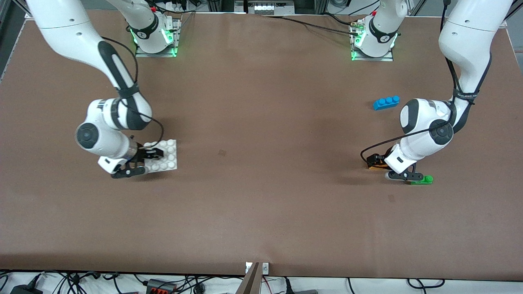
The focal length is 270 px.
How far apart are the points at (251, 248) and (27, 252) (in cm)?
82.7
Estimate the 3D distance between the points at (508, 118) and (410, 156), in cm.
72.4
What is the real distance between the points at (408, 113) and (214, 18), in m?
1.022
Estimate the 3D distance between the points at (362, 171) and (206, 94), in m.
0.748
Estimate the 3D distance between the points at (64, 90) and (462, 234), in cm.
176.4
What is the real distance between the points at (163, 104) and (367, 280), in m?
1.079
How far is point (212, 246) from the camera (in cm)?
99.2
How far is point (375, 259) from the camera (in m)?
0.968
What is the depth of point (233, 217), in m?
1.029
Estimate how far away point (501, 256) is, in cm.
98.3
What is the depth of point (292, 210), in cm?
103.4
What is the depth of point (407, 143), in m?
0.803
